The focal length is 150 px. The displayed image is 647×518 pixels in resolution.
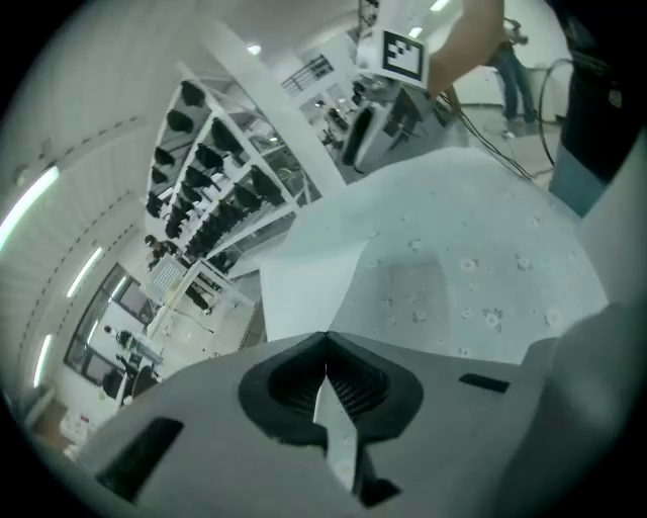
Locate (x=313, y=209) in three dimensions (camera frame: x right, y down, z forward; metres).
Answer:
(-0.035, -0.174, 0.539)

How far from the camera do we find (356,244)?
0.317 m

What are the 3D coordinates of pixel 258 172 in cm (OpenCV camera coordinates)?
(-43.3, -56.8, 89.1)

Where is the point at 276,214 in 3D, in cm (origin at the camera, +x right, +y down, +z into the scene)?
(-38.4, -35.1, 119.1)

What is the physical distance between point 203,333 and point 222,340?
2.437 feet

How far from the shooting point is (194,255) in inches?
72.94

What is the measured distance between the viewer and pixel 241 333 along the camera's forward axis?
4.577 ft

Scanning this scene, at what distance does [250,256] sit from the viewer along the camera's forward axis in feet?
7.565

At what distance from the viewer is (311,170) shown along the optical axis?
1.294 meters

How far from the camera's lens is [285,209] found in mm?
1137

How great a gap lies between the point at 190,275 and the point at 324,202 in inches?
52.95

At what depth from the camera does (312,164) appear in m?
1.253

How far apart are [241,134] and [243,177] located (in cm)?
31.2

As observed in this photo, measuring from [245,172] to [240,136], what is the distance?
253 millimetres

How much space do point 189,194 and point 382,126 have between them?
167.2 centimetres

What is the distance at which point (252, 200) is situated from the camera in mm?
1046

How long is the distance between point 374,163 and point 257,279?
2.147 metres

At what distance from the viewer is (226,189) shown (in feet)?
3.466
